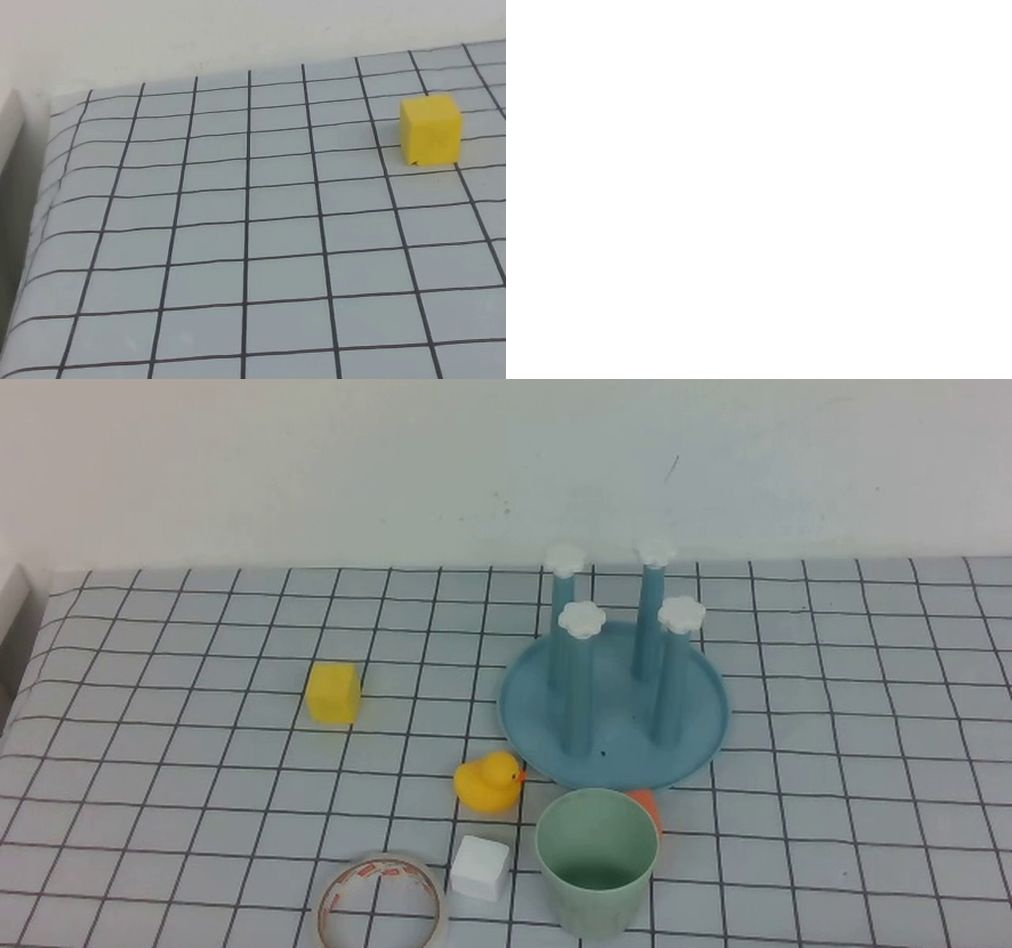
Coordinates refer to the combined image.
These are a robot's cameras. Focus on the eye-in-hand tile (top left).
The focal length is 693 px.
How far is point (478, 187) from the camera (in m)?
0.474
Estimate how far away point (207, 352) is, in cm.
37.7
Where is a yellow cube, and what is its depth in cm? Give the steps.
Pixel: (431, 129)
Endpoints: (431, 95), (431, 165)
Apparent size = 165 - 95 = 70 px
Actual size ~ 5.0 cm
Depth = focal length * actual size / apparent size = 693 * 5.0 / 70 = 49.5 cm
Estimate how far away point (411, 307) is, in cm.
38.8
